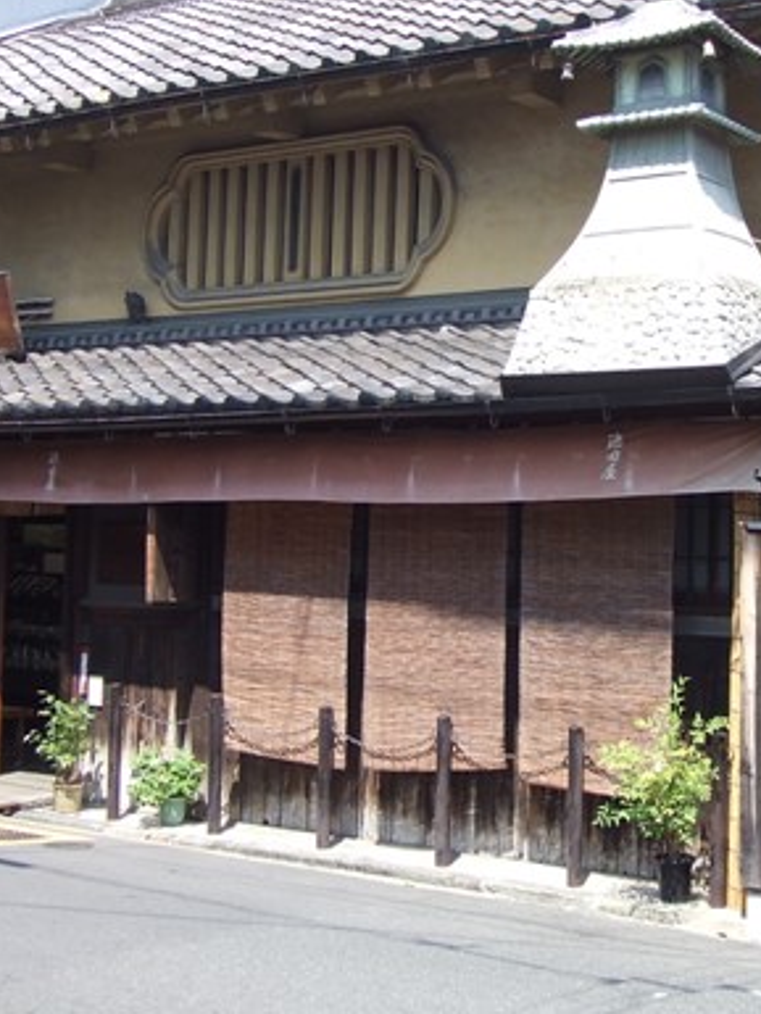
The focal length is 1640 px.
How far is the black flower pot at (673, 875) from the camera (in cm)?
1029.7
